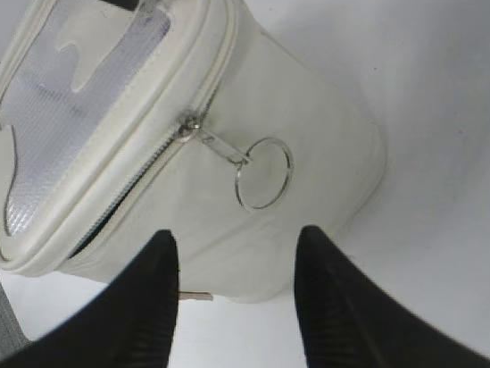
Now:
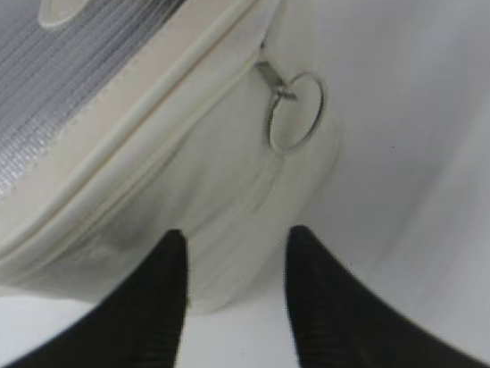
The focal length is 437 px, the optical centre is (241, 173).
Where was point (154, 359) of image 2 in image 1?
on the gripper
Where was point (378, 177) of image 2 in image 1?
[438, 158]
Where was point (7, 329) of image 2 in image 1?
hidden
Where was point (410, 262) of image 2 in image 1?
[478, 236]
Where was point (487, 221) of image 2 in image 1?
out of view
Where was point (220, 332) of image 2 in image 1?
hidden
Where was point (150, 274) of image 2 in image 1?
on the gripper
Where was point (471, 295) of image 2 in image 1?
out of view
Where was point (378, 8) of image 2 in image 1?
out of view
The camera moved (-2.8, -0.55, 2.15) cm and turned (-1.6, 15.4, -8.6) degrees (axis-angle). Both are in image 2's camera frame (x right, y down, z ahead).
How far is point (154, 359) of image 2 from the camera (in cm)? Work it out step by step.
Match in image 1: it moves with the camera, so can't triangulate
Estimated depth ≈ 8.9 cm
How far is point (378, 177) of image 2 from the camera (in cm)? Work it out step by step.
Match in image 1: (438, 158)
Lens distortion: small
With the camera's turn undone = (438, 158) rotated by (1.6, -15.4, 8.6) degrees = (311, 166)
Disparity in x = 311 − 378 = -67 px
Pixels from centre = 311 − 241 = 70 px
Depth = (focal length × move right − pixels from centre × move ahead) ÷ disparity = (437 × (-2.8) − 70 × 2.15) ÷ (-67) = (-1223.6 − 150.5) ÷ (-67) = -1374.1 ÷ (-67) = 20.5 cm
